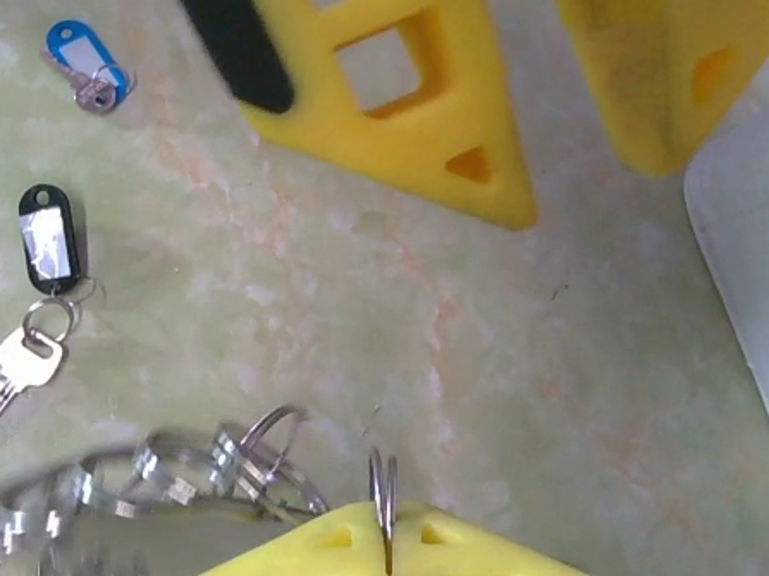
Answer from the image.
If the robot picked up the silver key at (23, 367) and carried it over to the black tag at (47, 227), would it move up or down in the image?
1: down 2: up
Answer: 2: up
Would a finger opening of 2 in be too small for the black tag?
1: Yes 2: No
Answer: 2: No
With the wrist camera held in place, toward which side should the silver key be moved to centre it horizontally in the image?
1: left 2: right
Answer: 2: right
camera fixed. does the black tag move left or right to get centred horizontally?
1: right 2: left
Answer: 1: right
